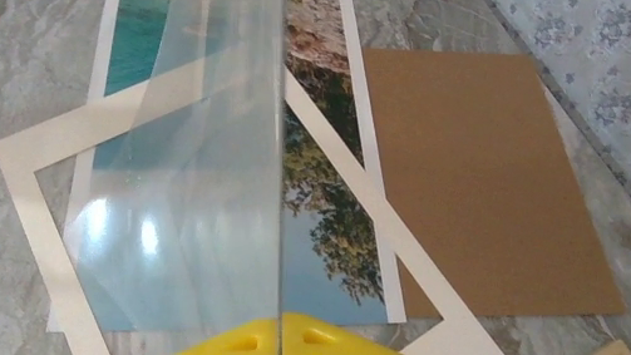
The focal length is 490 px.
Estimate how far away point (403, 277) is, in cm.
43.8
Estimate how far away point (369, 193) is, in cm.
47.7
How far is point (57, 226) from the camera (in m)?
0.433
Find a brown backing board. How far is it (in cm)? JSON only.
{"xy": [479, 180], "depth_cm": 49.7}
